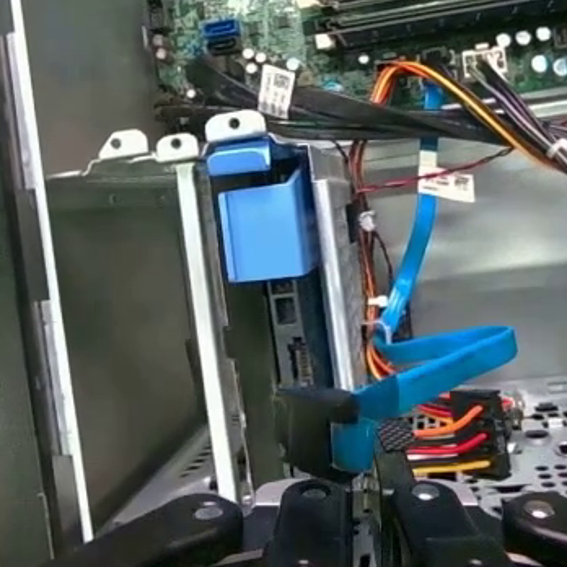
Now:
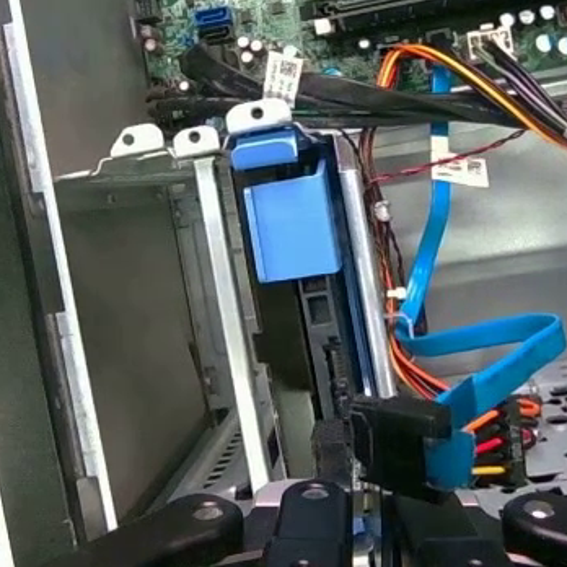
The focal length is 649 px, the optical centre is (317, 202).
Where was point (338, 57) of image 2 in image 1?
[339, 71]
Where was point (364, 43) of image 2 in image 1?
[363, 58]
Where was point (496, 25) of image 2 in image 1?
[491, 45]
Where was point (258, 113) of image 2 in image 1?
[235, 123]
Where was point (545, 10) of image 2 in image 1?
[541, 32]
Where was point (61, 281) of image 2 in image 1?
[47, 271]
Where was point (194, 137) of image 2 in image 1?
[176, 144]
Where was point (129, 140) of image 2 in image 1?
[116, 144]
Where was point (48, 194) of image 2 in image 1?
[39, 191]
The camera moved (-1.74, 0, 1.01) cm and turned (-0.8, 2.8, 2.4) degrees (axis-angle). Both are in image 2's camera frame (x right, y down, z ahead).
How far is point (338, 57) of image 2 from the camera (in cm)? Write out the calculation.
In image 1: (339, 71)
Lens distortion: small
Without the rotation = (339, 71) rotated by (0.8, -2.8, -2.4) degrees = (302, 61)
Shift in x = 302 - 338 = -36 px
Pixels from centre = 302 - 317 = -15 px
Depth = (focal length × move right - pixels from centre × move ahead) / shift = (649 × (-1.74) - (-15) × 1.01) / (-36) = (-1129.26 - (-15.15)) / (-36) = -1114.11 / (-36) = 30.9 cm
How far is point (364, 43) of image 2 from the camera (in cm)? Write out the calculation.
In image 1: (363, 58)
Lens distortion: small
Without the rotation = (363, 58) rotated by (0.8, -2.8, -2.4) degrees = (325, 48)
Shift in x = 325 - 364 = -39 px
Pixels from centre = 325 - 317 = 8 px
Depth = (focal length × move right - pixels from centre × move ahead) / shift = (649 × (-1.74) - 8 × 1.01) / (-39) = (-1129.26 - 8.08) / (-39) = -1137.34 / (-39) = 29.2 cm
